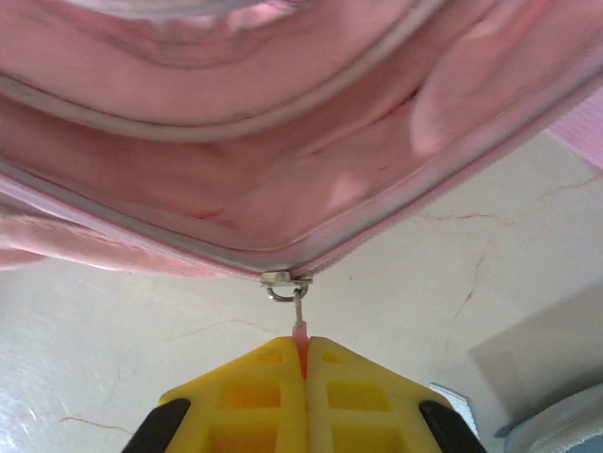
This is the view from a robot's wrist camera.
ok so pixel x=399, y=355 and the metal slider at x=285, y=279, which one is further away from the camera in this shot
pixel x=399, y=355

Work out how far pixel x=372, y=145 is from the camera's viewpoint. Answer in cm. Just the number.
13.6

What's the range from the camera to pixel x=199, y=143? Answer in cm. Just the number.
13.6

